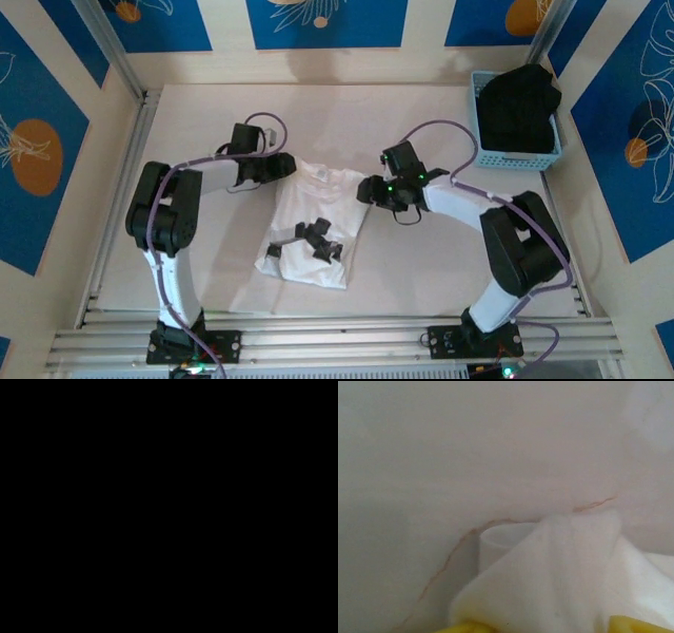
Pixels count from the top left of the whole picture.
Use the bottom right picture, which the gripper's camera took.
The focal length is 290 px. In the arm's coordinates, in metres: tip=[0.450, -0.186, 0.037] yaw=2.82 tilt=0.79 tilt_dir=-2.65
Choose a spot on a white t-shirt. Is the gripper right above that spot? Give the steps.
White t-shirt: pixel (554, 568)
Where the gripper would land: (552, 630)
Offset right in the picture ≈ -0.002 m
Offset up in the picture ≈ 0.021 m
Picture right, in the arm's axes = (cos(yaw), sin(yaw)) = (cos(2.82), sin(2.82)) = (-0.949, 0.316)
Picture up, in the arm's axes = (-sin(yaw), cos(yaw)) = (-0.316, -0.949)
Move = offset right × picture right + offset up × picture up = -0.002 × (-0.949, 0.316) + 0.021 × (-0.316, -0.949) = (-0.005, -0.021) m
Target = tip + move = (0.450, -0.186) + (-0.005, -0.021) = (0.445, -0.207) m
Length of the move = √((-0.005)² + (-0.021)²) = 0.022 m
Lined up (within 0.02 m)? 0.022 ≥ 0.02, so no
